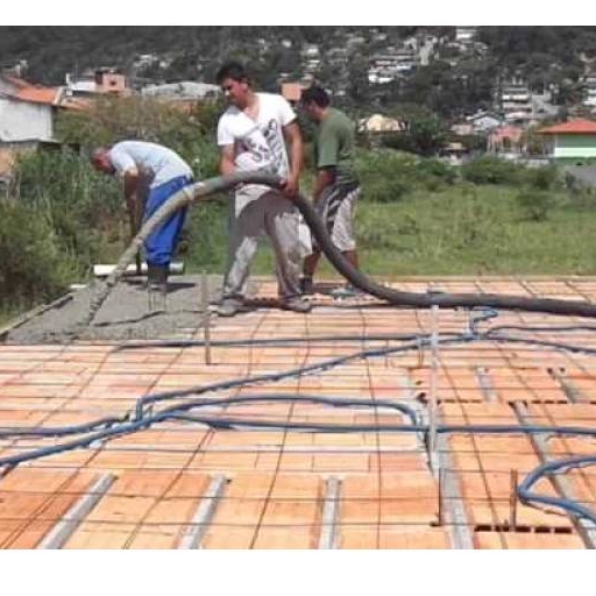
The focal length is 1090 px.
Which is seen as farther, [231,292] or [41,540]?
[231,292]

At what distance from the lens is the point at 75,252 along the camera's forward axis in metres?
7.34

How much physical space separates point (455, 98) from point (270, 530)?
100 feet

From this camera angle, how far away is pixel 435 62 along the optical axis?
105 feet

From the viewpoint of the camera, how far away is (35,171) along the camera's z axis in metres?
10.1

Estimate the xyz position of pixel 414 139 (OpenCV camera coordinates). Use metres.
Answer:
(2.78, -3.78, 25.93)

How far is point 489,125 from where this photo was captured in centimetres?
3198

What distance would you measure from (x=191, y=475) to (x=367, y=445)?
50 cm

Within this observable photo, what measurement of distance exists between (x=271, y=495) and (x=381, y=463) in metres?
0.35

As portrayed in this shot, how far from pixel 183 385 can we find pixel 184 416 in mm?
420

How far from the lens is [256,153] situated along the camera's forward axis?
4.56 m

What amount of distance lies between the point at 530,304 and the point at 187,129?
485 inches

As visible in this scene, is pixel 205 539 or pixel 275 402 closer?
pixel 205 539

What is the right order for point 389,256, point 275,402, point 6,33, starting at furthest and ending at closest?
point 6,33 > point 389,256 > point 275,402

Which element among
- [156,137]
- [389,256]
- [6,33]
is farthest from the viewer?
[6,33]

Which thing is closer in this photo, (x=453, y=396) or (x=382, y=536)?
(x=382, y=536)

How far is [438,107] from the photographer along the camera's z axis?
30.9m

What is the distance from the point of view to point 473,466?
272 centimetres

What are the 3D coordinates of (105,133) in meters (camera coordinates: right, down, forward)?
(-3.99, -3.41, 22.60)

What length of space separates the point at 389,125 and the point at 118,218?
1779cm

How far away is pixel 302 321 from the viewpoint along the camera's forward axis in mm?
4544

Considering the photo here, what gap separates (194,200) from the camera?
4.44 meters

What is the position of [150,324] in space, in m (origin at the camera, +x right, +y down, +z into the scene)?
(-0.60, 0.11, 4.46)
